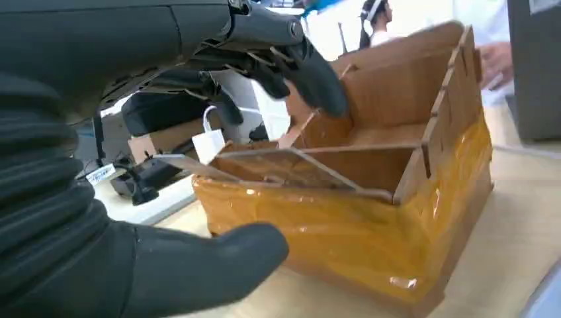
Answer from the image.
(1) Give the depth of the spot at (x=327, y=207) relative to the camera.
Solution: roughly 0.160m
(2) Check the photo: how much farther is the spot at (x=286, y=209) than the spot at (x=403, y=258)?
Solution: roughly 0.042m
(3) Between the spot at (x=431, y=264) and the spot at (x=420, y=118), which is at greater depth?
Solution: the spot at (x=420, y=118)
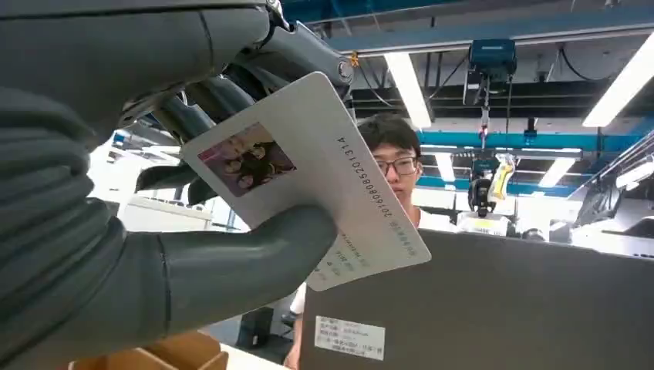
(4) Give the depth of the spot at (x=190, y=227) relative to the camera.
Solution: roughly 0.640m
